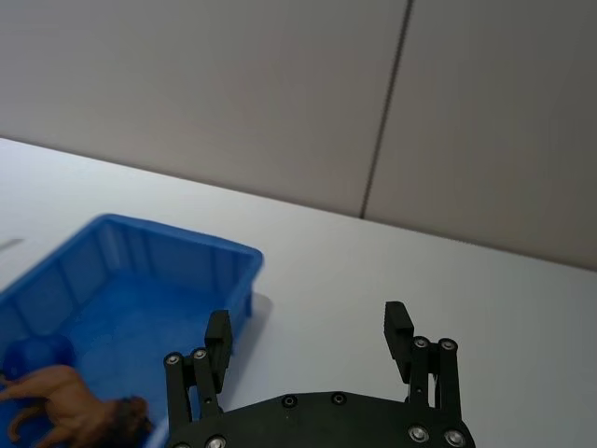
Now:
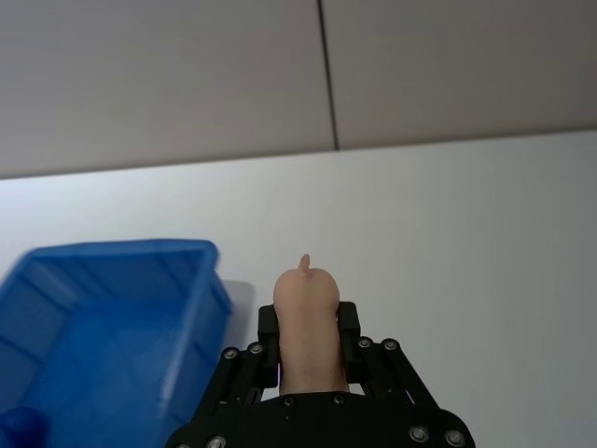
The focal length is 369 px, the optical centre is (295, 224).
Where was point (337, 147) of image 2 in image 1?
[362, 216]
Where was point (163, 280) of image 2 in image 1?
[204, 272]
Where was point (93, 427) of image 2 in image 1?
[112, 372]
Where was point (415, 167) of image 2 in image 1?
[423, 251]
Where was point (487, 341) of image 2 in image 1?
hidden
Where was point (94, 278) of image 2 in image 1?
[146, 253]
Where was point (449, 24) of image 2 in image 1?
[477, 152]
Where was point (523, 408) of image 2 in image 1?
out of view
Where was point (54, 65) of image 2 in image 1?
[165, 81]
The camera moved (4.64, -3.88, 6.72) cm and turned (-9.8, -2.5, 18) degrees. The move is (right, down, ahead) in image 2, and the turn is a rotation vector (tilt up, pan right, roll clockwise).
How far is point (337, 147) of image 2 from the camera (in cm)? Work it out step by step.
In image 1: (362, 216)
Lens distortion: small
With the camera's turn undone = (362, 216) rotated by (9.8, 2.5, -18) degrees = (364, 129)
Disparity in x = 364 - 337 = 27 px
Pixels from centre = 364 - 295 = 69 px
Depth = (focal length * move right - pixels from centre * move ahead) / disparity = (369 * 4.64 - 69 * 6.72) / 27 = (1712.16 - 463.68) / 27 = 1248.48 / 27 = 46.2 cm
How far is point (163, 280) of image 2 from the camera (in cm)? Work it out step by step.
In image 1: (204, 272)
Lens distortion: small
With the camera's turn undone = (204, 272) rotated by (9.8, 2.5, -18) degrees = (231, 232)
Disparity in x = 231 - 163 = 68 px
Pixels from centre = 231 - 295 = -64 px
Depth = (focal length * move right - pixels from centre * move ahead) / disparity = (369 * 4.64 - (-64) * 6.72) / 68 = (1712.16 - (-430.08)) / 68 = 2142.24 / 68 = 31.5 cm
